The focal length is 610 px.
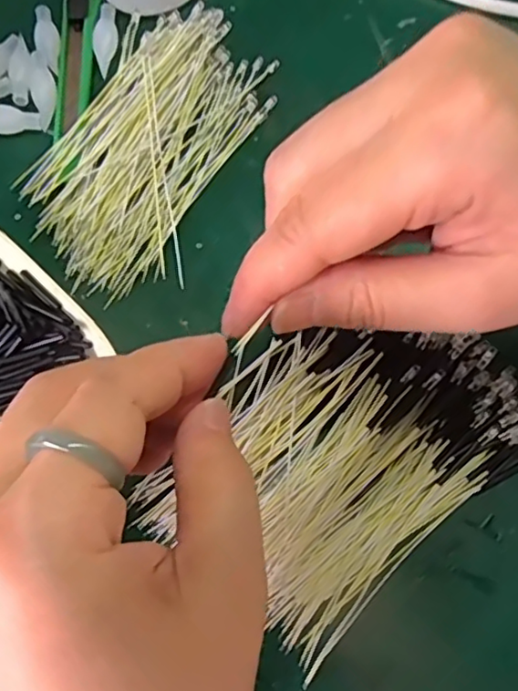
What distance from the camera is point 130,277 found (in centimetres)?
24.1

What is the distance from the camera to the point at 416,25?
0.298m

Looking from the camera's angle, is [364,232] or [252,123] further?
[252,123]

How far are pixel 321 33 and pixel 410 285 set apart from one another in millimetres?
186

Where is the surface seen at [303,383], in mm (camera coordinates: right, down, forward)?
(15, 14, 219)

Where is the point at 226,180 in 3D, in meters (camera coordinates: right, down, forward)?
(-0.014, -0.066, 0.261)

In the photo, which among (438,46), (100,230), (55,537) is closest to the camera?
(55,537)

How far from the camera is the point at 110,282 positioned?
0.239m

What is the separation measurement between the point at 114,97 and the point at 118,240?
0.062m

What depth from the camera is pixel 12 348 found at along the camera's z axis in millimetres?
214

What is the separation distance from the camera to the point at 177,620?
0.115 metres

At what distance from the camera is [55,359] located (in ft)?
0.703

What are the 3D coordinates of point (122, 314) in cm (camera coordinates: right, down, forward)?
(-5.3, -1.1, 23.7)

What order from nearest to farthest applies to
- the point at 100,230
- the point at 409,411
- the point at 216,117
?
the point at 409,411 → the point at 100,230 → the point at 216,117

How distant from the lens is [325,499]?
20.3 centimetres

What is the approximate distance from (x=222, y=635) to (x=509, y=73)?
5.01 inches

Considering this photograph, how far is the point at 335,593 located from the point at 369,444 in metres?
0.051

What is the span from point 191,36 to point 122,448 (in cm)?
21.3

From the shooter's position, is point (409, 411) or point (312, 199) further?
point (409, 411)

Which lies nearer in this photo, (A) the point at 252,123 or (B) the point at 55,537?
(B) the point at 55,537

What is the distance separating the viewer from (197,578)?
12.3 centimetres

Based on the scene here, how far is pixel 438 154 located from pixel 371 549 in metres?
0.127

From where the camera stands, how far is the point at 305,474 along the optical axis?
210 mm
